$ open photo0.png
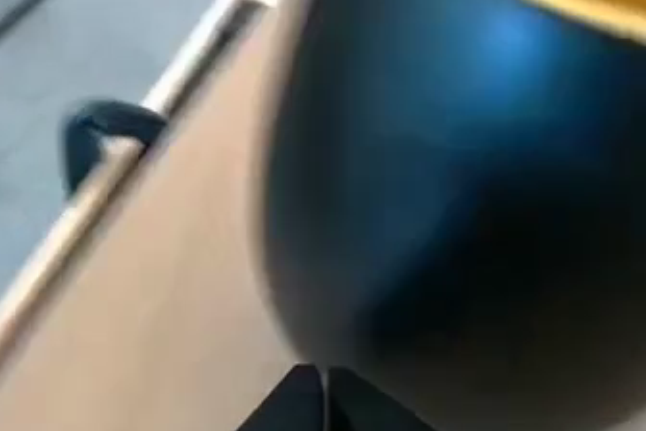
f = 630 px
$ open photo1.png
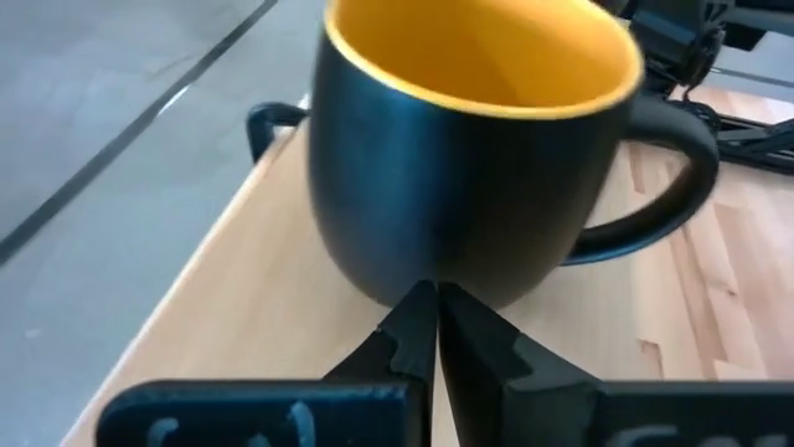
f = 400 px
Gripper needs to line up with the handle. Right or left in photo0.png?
left
